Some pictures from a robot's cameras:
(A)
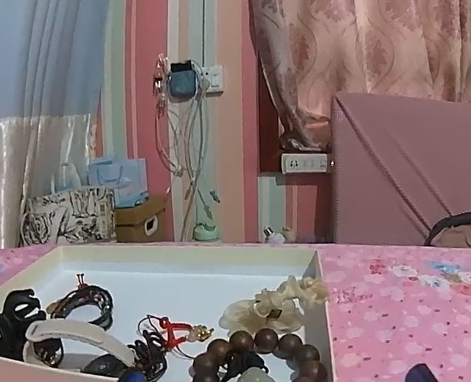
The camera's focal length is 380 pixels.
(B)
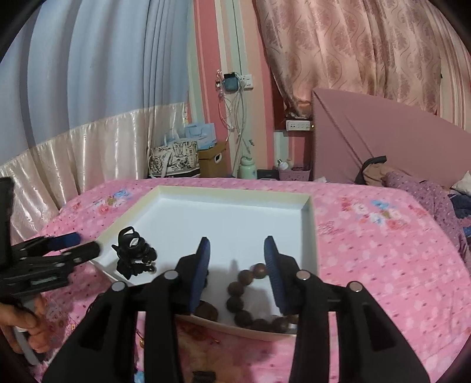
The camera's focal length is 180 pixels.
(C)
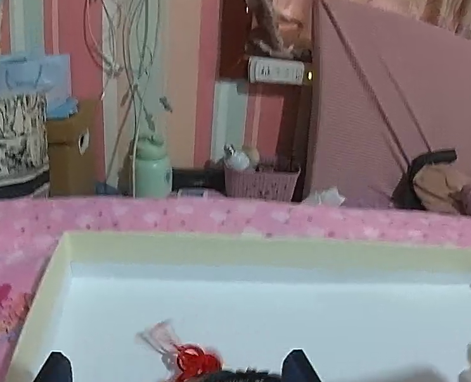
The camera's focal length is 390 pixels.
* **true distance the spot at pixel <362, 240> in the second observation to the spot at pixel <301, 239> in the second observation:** 9.7 cm
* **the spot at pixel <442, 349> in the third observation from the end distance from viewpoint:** 25.0 cm
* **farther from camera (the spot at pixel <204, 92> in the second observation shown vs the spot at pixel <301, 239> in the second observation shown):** The spot at pixel <204, 92> in the second observation shown
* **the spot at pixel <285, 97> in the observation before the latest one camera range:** 89.9 cm
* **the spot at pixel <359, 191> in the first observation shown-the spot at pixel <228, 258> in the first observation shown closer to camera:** The spot at pixel <228, 258> in the first observation shown
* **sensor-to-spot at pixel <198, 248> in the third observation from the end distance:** 43.4 cm
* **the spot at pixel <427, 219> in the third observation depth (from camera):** 36.7 cm
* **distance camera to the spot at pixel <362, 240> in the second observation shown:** 21.6 cm
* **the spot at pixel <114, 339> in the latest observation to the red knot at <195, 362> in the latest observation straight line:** 4.9 cm
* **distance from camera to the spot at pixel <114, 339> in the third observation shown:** 18.8 cm
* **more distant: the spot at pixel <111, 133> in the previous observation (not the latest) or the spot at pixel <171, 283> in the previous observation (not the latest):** The spot at pixel <111, 133> in the previous observation (not the latest)
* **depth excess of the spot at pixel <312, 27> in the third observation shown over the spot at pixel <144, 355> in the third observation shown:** 74.6 cm
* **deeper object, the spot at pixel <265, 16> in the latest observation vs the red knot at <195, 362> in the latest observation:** The spot at pixel <265, 16> in the latest observation
